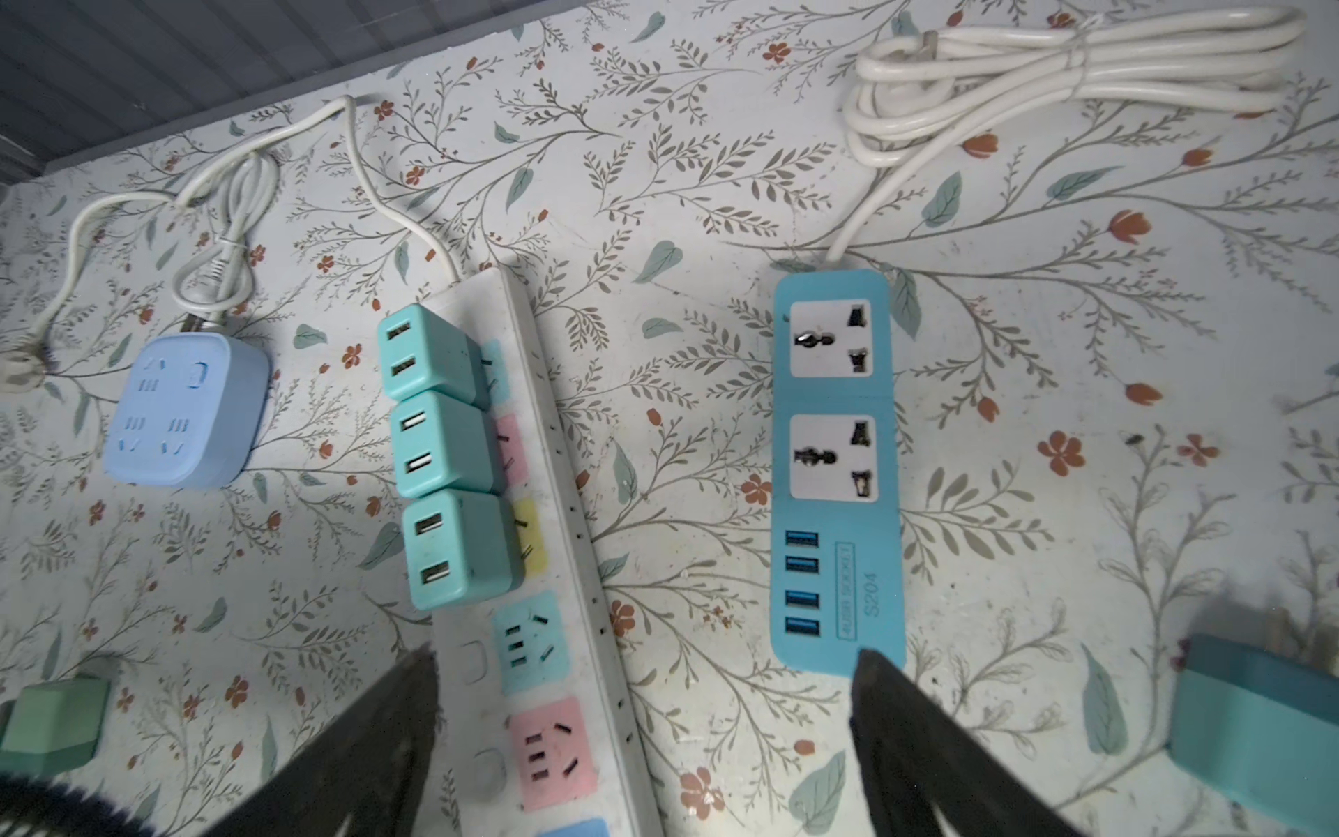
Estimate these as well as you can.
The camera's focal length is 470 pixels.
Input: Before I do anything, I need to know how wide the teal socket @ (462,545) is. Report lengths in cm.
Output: 4.7 centimetres
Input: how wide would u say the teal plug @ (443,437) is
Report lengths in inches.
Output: 1.9 inches, roughly.
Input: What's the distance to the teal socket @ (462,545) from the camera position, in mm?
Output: The camera is 181 millimetres from the teal socket @ (462,545).
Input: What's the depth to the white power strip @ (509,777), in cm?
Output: Close to 20.0 centimetres.
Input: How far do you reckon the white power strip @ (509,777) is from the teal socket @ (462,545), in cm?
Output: That's roughly 10.0 centimetres.
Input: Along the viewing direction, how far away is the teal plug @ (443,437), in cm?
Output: The teal plug @ (443,437) sits about 19.5 centimetres away.
